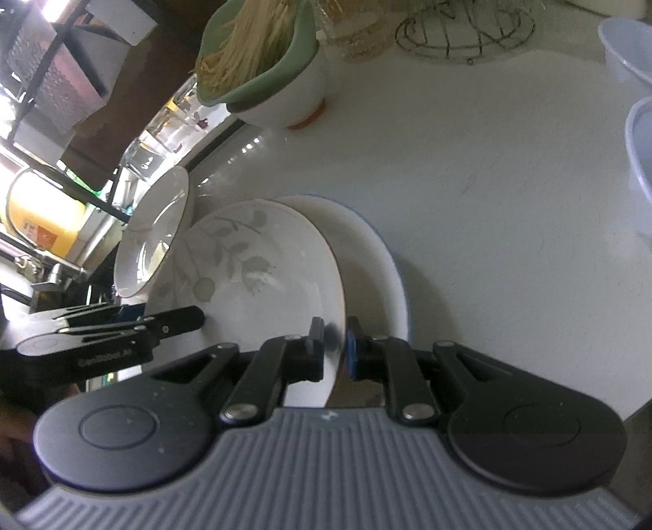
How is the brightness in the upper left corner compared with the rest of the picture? The upper left has very bright, overexposed patches, while the rest is more softly lit.
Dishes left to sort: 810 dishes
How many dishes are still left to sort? 810 dishes
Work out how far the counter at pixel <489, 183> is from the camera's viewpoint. Estimated at 17.4 cm.
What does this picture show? A black and grey gripper is positioned over dishes beside a pale countertop, with kitchen items in the background.
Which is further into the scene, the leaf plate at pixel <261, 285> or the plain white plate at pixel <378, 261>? The leaf plate, by depth.
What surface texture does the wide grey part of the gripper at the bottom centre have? Ridged, with parallel grooves
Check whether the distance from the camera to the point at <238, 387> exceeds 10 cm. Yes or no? no
